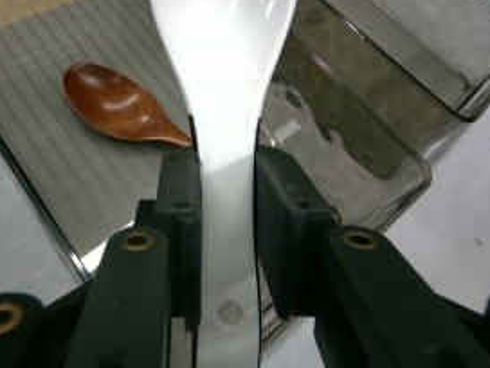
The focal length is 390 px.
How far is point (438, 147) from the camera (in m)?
0.292
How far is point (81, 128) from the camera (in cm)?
24.0
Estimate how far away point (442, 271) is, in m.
0.245
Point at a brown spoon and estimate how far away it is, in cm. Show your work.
Pixel: (108, 100)
Opposite edges: (114, 135), (139, 85)
Size in pixels = √((139 − 114)² + (135 − 85)²) = 56 px
True size ≈ 3.5 cm
Depth = focal length × true size ÷ size in pixels = 390 × 3.5 ÷ 56 = 24.4 cm
